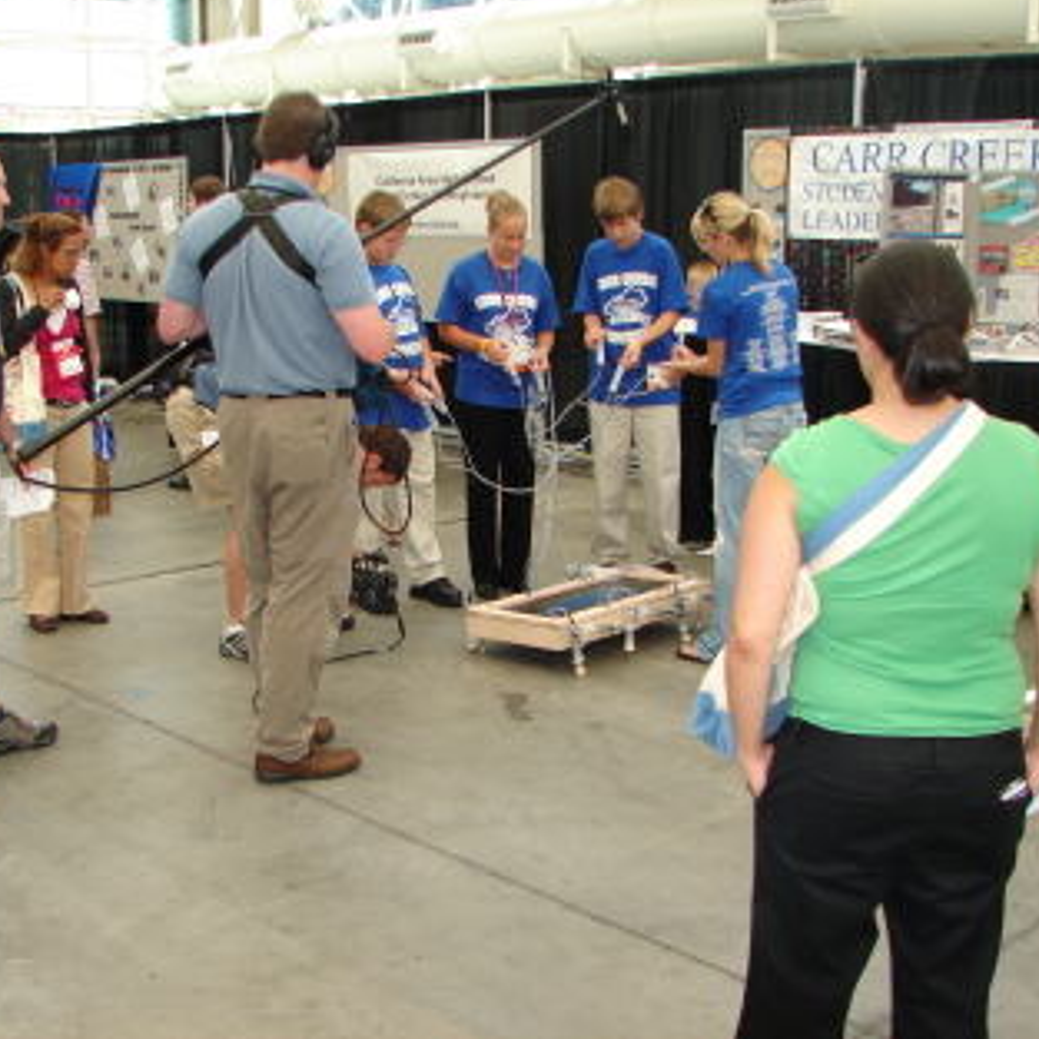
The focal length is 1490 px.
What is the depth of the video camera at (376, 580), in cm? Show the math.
Edge pixels: (376, 552), (376, 615)
Real size ≈ 25.6 cm
Size in the image = 615 - 552 = 63 px
Depth = focal length * real size / size in the image = 1490 * 25.6 / 63 = 605.5 cm
